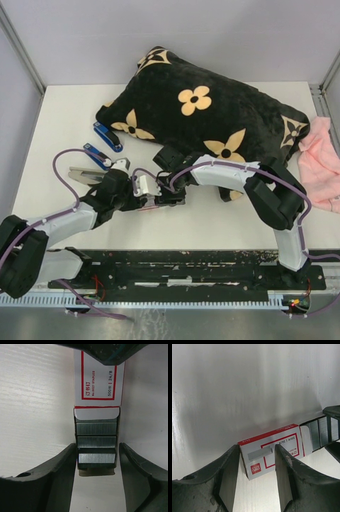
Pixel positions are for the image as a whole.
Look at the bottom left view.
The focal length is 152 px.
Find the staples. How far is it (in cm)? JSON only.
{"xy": [96, 443], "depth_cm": 13.6}
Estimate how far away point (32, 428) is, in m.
0.141
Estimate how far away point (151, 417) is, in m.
0.145
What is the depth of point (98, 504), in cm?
18.9
